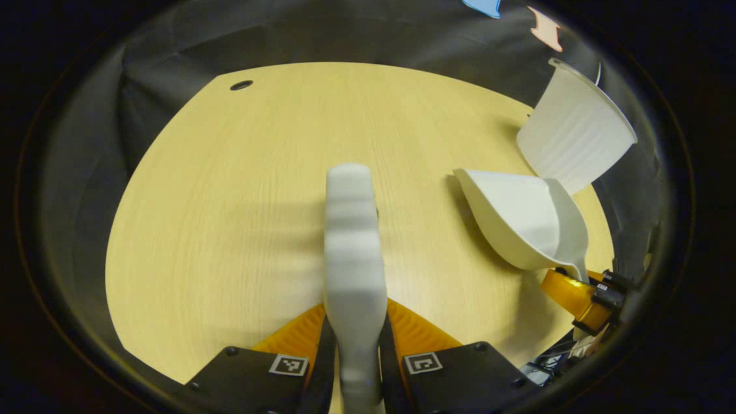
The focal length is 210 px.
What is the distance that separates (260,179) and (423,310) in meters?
0.230

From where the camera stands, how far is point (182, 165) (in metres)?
0.203

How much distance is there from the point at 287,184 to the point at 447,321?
0.756 feet

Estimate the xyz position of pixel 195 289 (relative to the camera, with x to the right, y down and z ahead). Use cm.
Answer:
(-17.1, 9.5, 13.5)

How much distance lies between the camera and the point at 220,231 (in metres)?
0.173

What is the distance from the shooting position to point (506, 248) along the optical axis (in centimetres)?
17.2

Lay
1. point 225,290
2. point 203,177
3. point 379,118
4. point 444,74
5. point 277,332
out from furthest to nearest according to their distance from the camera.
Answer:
point 444,74 > point 379,118 > point 203,177 > point 225,290 > point 277,332

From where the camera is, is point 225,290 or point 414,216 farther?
point 414,216

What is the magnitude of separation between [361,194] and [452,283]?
0.135m

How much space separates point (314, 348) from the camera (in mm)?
80

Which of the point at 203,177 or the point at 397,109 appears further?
the point at 397,109

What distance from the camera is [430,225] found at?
0.693 ft

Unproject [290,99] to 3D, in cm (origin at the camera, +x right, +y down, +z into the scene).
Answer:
(-13.3, -21.6, 30.0)

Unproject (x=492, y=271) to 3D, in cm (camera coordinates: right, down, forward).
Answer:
(14.0, 8.1, 19.0)

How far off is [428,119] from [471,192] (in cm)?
18.8

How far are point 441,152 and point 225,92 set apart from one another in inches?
18.37

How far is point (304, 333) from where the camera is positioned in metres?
0.094

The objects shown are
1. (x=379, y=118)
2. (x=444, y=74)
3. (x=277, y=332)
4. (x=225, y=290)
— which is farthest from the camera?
(x=444, y=74)

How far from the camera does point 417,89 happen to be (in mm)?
376

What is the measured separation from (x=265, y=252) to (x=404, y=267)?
0.131 meters

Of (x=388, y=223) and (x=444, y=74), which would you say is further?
(x=444, y=74)

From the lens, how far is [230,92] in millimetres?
305

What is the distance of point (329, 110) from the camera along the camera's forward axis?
29.0 centimetres
